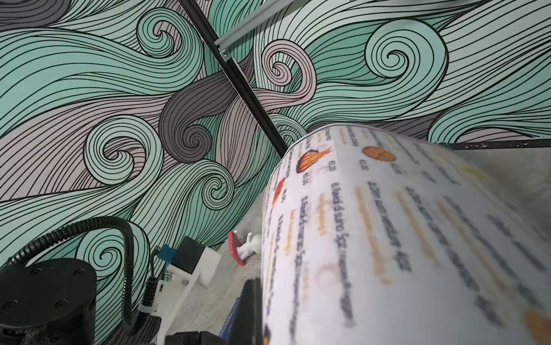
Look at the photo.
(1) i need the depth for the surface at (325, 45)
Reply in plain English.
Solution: In this image, the depth of the surface at (325, 45) is roughly 0.565 m.
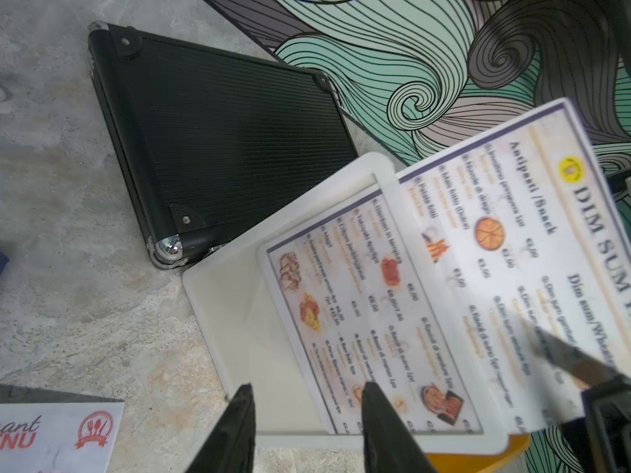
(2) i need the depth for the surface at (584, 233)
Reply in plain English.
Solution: In this image, the depth of the surface at (584, 233) is roughly 0.135 m.
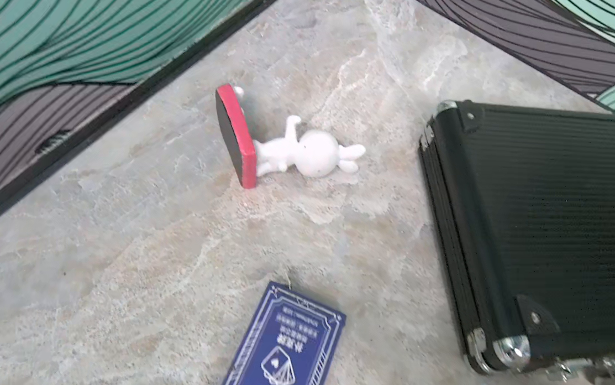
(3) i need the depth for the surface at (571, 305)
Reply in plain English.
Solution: In this image, the depth of the surface at (571, 305) is roughly 0.231 m.
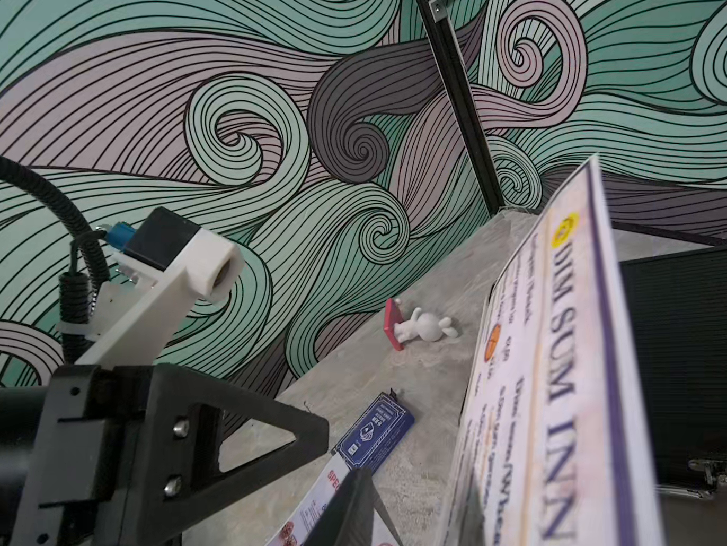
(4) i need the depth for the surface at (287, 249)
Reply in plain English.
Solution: In this image, the depth of the surface at (287, 249) is roughly 0.647 m.
